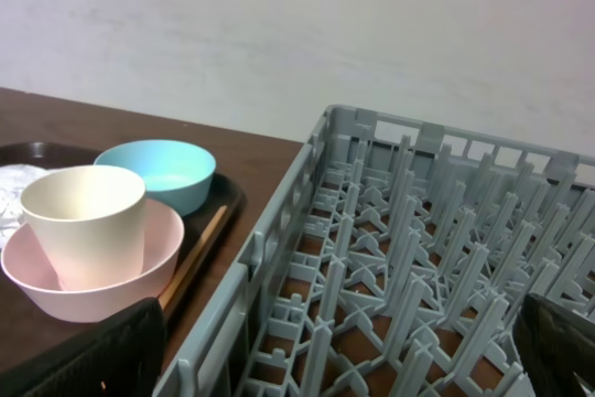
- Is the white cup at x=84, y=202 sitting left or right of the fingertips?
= left
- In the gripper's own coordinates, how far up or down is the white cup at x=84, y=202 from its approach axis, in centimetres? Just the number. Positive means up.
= -4.6
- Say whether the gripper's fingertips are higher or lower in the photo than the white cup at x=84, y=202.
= lower
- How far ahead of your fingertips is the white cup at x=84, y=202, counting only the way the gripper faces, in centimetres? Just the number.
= 17.3
